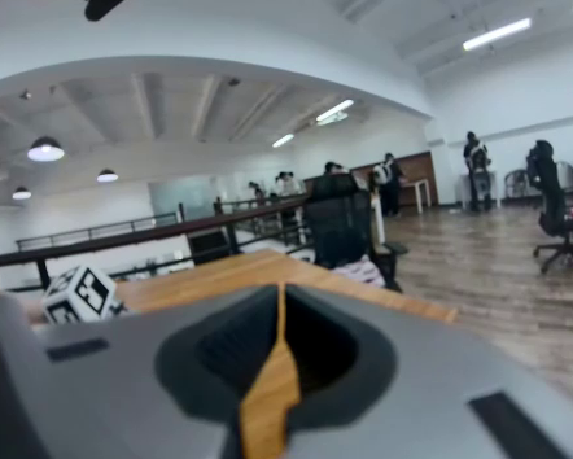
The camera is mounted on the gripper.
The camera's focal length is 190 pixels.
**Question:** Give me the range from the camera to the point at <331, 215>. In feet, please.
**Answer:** 4.6 feet

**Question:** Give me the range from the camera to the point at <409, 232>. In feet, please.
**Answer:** 10.4 feet

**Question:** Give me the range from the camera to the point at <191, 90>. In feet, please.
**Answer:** 11.6 feet

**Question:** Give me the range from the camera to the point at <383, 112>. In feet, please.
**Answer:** 15.1 feet

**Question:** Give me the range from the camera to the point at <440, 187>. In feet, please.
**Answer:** 13.2 feet

